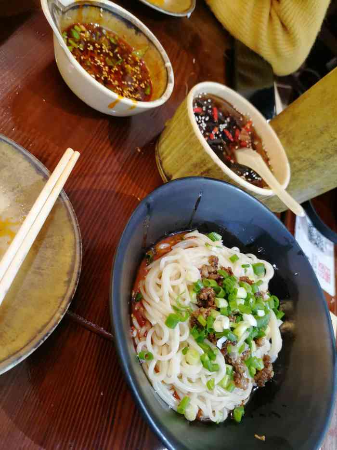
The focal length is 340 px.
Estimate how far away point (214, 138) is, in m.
0.316
